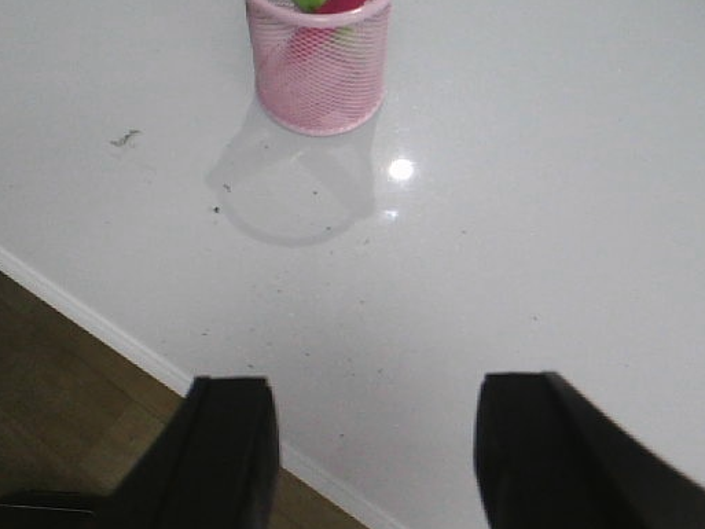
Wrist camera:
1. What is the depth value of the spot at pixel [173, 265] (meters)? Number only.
0.372
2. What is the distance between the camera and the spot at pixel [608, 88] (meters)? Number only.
0.435
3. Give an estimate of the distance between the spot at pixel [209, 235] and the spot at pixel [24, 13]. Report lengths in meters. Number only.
0.207
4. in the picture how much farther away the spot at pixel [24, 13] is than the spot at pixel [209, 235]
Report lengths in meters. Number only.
0.060
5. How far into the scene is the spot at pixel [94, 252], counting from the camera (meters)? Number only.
0.374
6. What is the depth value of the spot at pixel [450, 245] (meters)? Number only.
0.384
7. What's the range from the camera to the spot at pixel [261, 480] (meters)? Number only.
0.099
